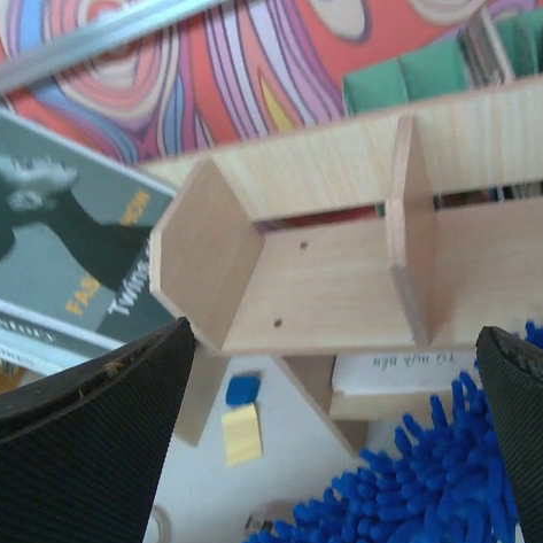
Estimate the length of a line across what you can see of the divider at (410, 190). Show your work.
Physical span ≈ 15.5 cm
Edges: (410, 116), (410, 327)
Apparent span = 327 − 116 = 211 px
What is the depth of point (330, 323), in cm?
38.0
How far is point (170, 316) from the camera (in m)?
0.387
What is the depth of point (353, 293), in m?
0.393
